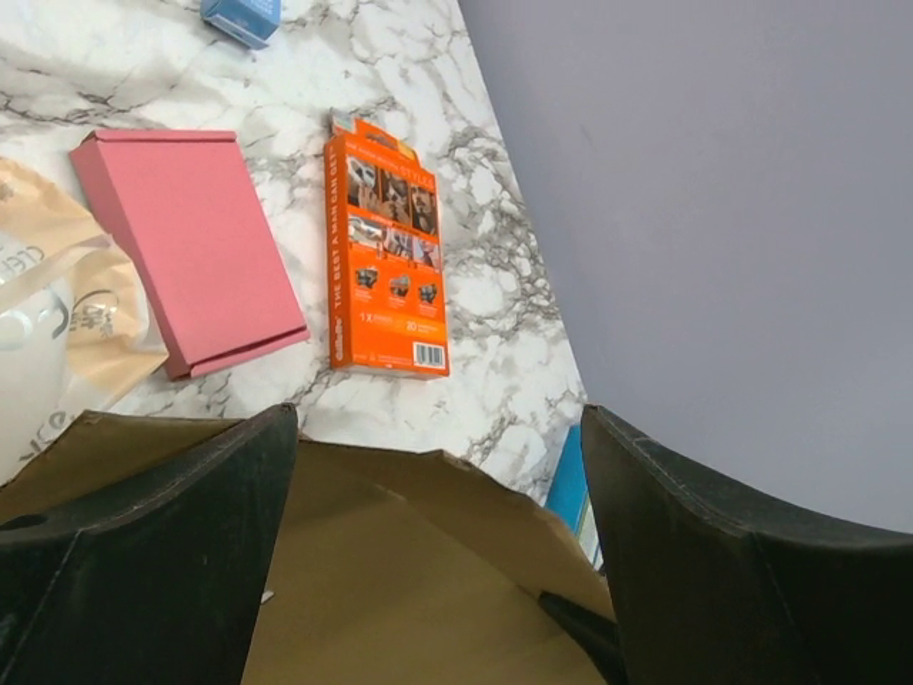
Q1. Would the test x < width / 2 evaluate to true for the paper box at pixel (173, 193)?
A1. yes

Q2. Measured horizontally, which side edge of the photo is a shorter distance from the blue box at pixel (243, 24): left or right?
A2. left

